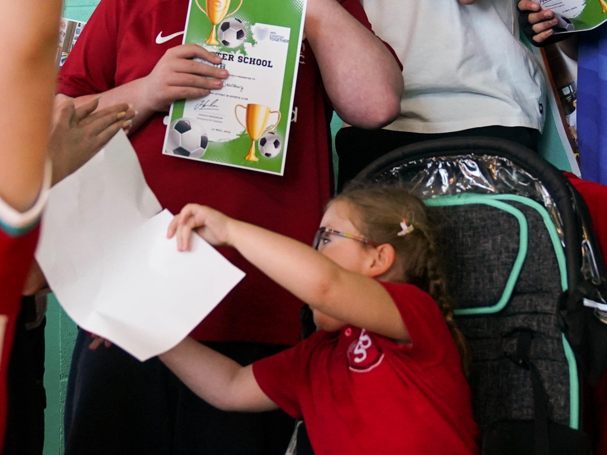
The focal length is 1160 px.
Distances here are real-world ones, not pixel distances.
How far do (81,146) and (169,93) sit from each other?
0.31 metres

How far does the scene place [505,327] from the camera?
1.88 meters

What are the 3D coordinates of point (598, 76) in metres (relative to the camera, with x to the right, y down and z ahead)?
(0.64, -0.33, 2.49)

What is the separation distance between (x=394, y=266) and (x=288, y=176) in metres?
0.27

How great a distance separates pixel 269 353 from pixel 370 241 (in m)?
0.30

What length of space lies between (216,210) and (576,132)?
120 cm

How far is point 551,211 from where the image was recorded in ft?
6.17

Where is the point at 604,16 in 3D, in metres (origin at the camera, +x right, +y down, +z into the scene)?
(0.61, -0.43, 2.32)

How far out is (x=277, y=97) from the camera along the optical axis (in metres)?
1.92

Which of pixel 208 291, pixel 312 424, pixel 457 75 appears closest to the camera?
pixel 208 291

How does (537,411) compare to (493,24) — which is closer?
(537,411)

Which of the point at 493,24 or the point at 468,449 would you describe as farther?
the point at 493,24

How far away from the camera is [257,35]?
192 centimetres

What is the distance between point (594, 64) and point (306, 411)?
3.73 ft

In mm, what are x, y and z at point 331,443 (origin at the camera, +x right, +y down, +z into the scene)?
(41, 317, 1757)

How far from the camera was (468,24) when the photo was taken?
2.47m

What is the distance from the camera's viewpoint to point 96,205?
1.55 meters

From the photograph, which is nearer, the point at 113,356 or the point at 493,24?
the point at 113,356

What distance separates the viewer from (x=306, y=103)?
2.05 metres

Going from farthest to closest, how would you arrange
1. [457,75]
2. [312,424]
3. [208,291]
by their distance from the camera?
1. [457,75]
2. [312,424]
3. [208,291]

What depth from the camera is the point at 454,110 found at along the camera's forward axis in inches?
95.7

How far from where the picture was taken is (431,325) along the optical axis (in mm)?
1738

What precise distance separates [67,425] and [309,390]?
460mm
